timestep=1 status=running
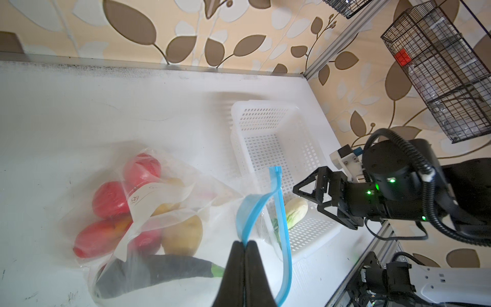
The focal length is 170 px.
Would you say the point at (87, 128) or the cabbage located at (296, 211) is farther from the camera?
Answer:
the cabbage located at (296, 211)
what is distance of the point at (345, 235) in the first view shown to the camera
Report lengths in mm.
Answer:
573 mm
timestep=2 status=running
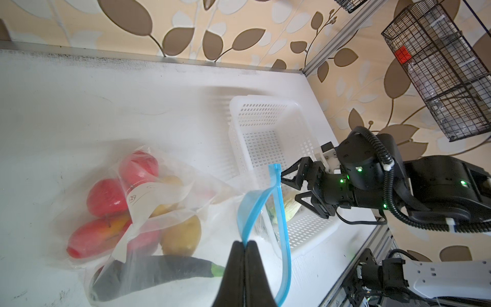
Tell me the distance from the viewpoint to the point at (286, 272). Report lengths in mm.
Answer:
136 mm
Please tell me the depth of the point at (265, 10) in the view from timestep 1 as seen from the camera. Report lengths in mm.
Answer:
480 mm
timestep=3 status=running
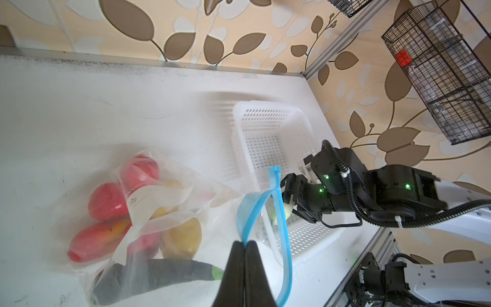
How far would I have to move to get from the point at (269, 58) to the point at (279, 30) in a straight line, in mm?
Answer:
113 mm
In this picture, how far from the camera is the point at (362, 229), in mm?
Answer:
632 mm
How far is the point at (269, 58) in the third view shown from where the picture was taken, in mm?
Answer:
670 mm
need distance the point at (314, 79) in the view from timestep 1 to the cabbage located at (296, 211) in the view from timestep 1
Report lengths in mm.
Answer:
700 mm
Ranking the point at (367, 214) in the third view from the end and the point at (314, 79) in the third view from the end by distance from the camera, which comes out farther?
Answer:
the point at (314, 79) in the third view from the end
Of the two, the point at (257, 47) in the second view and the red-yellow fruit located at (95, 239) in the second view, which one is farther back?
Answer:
the point at (257, 47) in the second view
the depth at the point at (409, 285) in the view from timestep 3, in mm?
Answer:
402 mm
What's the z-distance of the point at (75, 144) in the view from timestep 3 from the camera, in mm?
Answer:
311 mm
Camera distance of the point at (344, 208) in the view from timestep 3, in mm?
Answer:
310 mm
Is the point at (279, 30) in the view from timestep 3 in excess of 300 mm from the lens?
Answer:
yes
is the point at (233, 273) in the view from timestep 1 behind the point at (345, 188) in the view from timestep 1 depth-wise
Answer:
no
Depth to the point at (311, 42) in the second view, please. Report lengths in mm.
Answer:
700 mm
